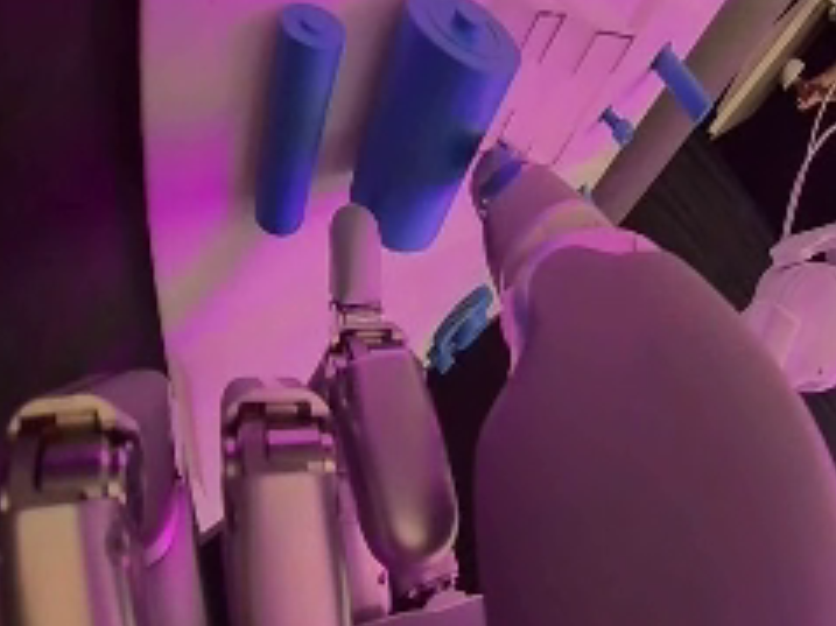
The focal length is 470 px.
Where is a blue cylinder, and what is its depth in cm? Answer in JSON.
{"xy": [445, 71], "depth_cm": 10.1}
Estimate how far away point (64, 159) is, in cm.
7.4
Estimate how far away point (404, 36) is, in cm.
10.4
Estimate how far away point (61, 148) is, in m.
0.072
